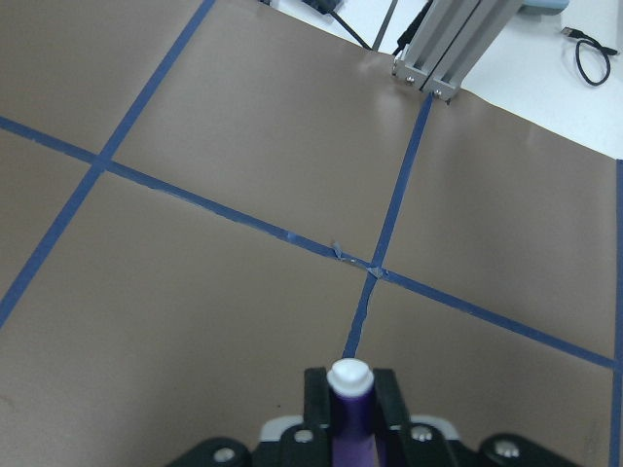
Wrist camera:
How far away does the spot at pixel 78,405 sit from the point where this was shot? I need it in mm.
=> 305 mm
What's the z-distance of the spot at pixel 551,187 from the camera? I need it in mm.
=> 470 mm
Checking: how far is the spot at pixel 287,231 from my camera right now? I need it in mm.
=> 386 mm
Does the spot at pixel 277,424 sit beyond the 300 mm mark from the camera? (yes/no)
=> No
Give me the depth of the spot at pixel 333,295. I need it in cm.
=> 37.4 cm
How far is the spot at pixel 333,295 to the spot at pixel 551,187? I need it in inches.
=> 10.6 in
